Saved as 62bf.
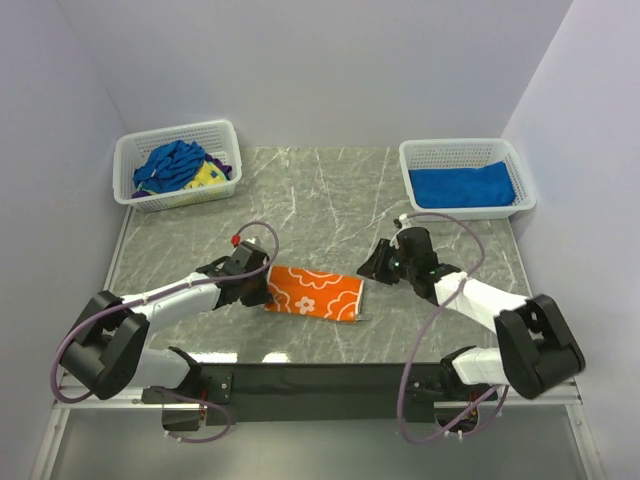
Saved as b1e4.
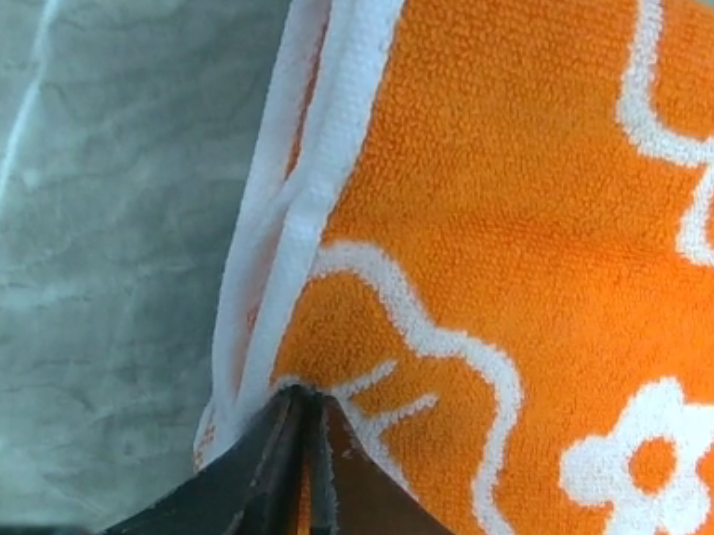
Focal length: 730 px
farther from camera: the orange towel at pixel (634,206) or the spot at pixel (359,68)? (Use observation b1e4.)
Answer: The orange towel at pixel (634,206).
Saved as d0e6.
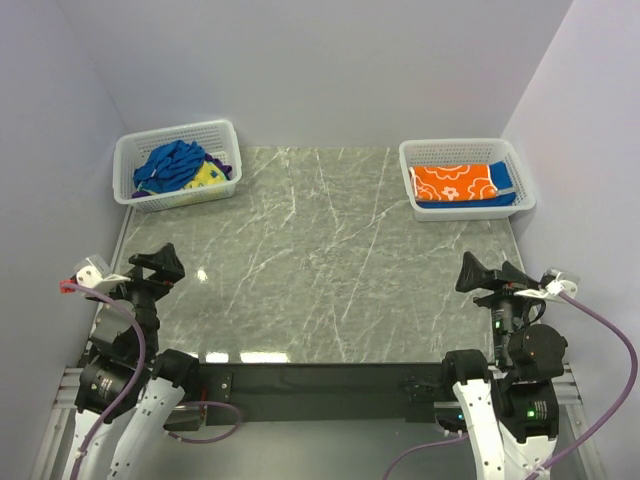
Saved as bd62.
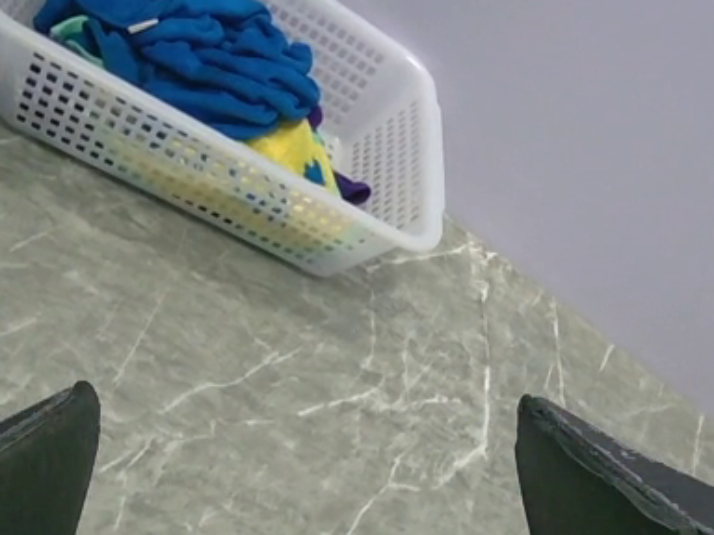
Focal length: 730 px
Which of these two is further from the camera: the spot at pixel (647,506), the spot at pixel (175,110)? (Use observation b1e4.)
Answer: The spot at pixel (647,506).
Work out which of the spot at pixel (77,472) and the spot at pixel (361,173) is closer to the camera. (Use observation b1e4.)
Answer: The spot at pixel (361,173).
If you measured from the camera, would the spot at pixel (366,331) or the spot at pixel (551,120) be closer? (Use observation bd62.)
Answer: The spot at pixel (366,331).
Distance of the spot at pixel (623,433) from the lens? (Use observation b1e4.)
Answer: 17 centimetres.
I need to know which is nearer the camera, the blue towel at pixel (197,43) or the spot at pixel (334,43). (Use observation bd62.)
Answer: The blue towel at pixel (197,43).
